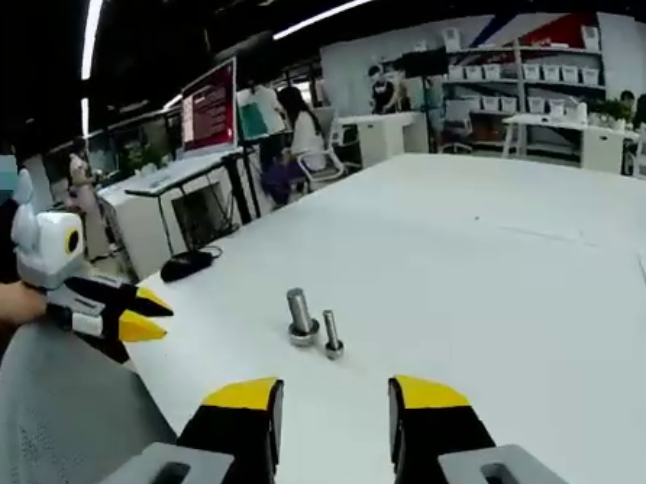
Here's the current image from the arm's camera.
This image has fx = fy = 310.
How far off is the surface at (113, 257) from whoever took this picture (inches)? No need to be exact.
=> 111 in.
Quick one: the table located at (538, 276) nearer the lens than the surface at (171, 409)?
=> Nope.
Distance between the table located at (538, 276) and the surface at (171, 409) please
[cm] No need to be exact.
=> 49 cm.
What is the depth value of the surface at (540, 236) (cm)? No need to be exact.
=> 44 cm.
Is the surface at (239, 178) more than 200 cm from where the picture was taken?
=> Nope.
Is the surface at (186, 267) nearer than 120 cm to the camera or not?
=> Yep.
